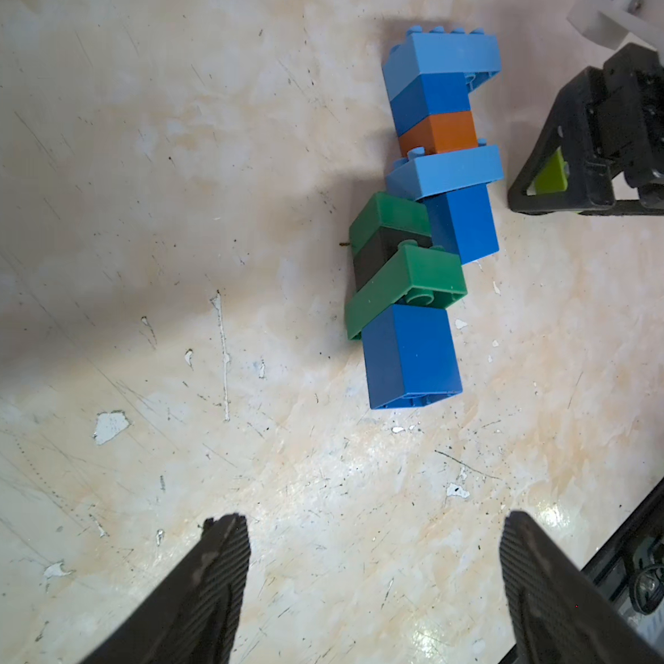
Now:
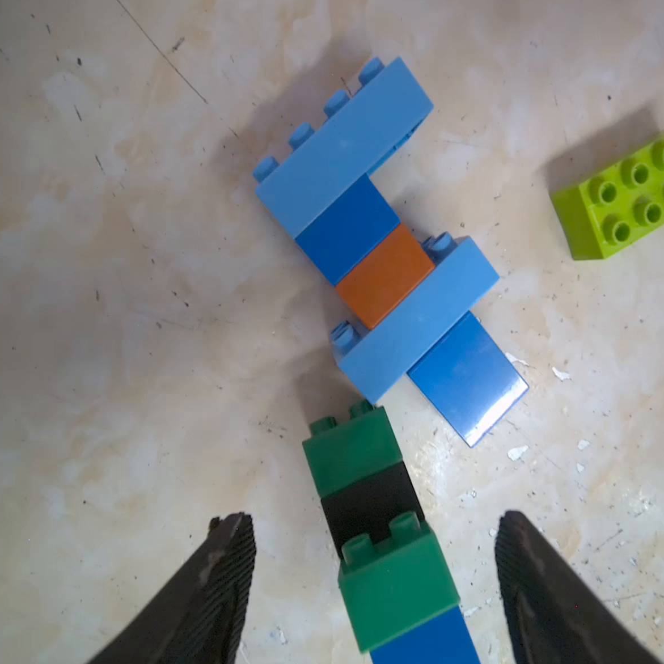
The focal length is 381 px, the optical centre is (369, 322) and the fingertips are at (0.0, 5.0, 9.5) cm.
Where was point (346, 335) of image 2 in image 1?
[419, 150]
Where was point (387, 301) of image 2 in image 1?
[449, 145]
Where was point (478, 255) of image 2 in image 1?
[497, 157]
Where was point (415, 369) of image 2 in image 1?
[452, 194]
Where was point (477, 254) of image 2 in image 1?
[497, 156]
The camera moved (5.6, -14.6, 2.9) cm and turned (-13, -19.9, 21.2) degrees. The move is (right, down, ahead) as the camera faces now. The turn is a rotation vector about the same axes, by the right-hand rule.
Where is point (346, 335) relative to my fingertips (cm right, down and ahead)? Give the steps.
Match in image 1: (419, 150)
Lens distortion: small
With the camera's turn undone = (419, 150) rotated by (13, 19.9, -21.2) degrees = (478, -26)
Parallax in y = -26 - 335 = -361 px
Pixels from centre = -26 - 322 = -348 px
Depth = (focal length × move down - pixels from centre × move ahead) / parallax = (381 × (-14.6) - (-348) × 2.9) / (-361) = (-5562.6 - (-1009.2)) / (-361) = -4553.4 / (-361) = 12.6 cm
Right of the camera = (x - centre x) × depth / focal length = (346 - 369) × 12.6 / 381 = -0.8 cm
Down from the camera = (y - centre y) × depth / focal length = (335 - 322) × 12.6 / 381 = 0.4 cm
Offset = (right, down, depth) - fingertips = (-0.8, 0.4, 12.6) - (0.0, 5.0, 9.5) = (-0.8, -4.6, 3.1) cm
Would the fingertips close on that exact spot? no
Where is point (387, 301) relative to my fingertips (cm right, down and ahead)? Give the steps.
Match in image 1: (449, 145)
Lens distortion: small
With the camera's turn undone = (449, 145) rotated by (13, 19.9, -21.2) degrees = (514, -58)
Parallax in y = -58 - 301 = -359 px
Pixels from centre = -58 - 322 = -380 px
Depth = (focal length × move down - pixels from centre × move ahead) / parallax = (381 × (-14.6) - (-380) × 2.9) / (-359) = (-5562.6 - (-1102)) / (-359) = -4460.6 / (-359) = 12.4 cm
Right of the camera = (x - centre x) × depth / focal length = (387 - 369) × 12.4 / 381 = 0.6 cm
Down from the camera = (y - centre y) × depth / focal length = (301 - 322) × 12.4 / 381 = -0.7 cm
Offset = (right, down, depth) - fingertips = (0.6, -0.7, 12.4) - (0.0, 5.0, 9.5) = (0.6, -5.7, 2.9) cm
Would the fingertips close on that exact spot? no
